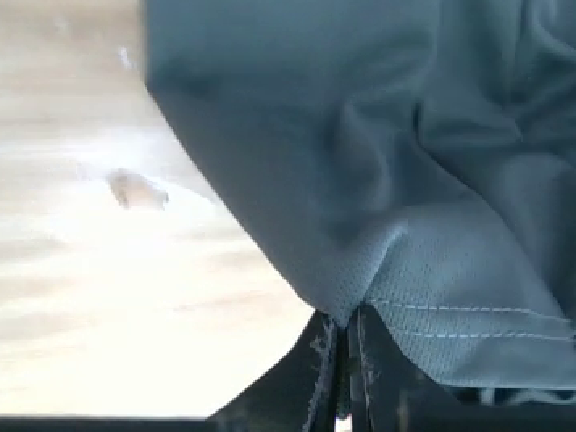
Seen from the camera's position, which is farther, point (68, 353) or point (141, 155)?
point (68, 353)

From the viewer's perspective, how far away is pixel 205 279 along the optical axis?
26.7 centimetres

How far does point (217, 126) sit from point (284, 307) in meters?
0.096

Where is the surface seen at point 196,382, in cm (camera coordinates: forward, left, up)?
(28.7, 4.1, -7.5)

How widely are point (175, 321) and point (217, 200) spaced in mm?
57

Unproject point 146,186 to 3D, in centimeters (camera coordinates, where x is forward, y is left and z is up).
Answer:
(24.3, 5.2, 1.1)

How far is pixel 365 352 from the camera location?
10.6 centimetres

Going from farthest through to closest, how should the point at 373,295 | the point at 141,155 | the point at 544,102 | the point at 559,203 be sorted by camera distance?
the point at 544,102 → the point at 141,155 → the point at 559,203 → the point at 373,295

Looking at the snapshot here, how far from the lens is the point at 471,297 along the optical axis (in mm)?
171

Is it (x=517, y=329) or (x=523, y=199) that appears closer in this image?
(x=517, y=329)

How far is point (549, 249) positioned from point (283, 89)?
0.368ft

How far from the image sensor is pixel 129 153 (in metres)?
0.236

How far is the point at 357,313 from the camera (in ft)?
0.438

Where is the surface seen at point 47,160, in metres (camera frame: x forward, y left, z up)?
(0.229, 0.082, 0.019)

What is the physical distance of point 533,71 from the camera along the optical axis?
0.858 feet

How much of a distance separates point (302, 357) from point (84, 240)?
0.526 ft

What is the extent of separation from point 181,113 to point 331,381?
14.4 cm

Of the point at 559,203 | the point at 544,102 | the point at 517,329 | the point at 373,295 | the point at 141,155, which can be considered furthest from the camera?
the point at 544,102

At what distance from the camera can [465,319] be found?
172 millimetres

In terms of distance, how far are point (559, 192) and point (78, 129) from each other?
0.171m

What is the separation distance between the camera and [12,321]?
9.86 inches

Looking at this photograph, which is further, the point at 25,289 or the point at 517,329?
the point at 25,289

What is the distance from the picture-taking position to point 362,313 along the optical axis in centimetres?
13.2
